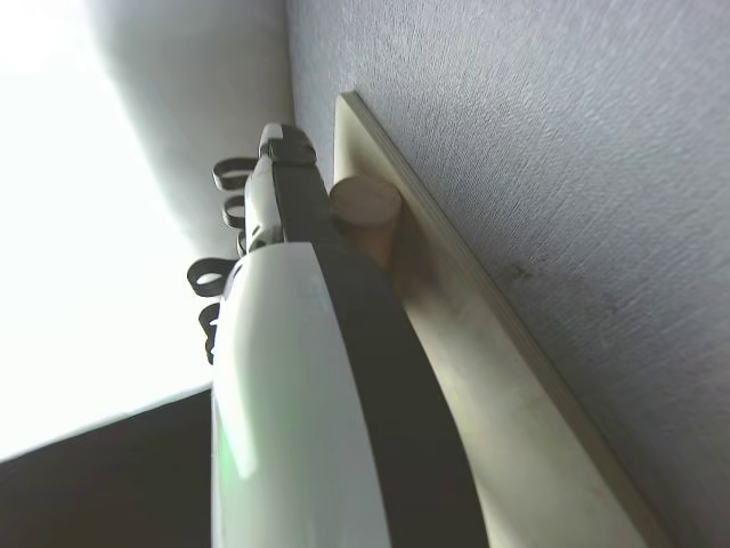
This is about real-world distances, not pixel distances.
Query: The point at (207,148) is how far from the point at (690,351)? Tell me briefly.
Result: 282 mm or so.
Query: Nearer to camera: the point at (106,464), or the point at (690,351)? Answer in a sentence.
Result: The point at (690,351) sits closer.
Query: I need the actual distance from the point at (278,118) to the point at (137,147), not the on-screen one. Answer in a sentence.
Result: I get 95 mm.
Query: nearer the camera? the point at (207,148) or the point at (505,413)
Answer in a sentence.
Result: The point at (505,413) is nearer the lens.
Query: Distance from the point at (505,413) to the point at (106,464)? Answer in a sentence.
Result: It's about 617 mm.
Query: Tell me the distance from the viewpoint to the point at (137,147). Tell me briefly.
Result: Somewhere near 232 mm.
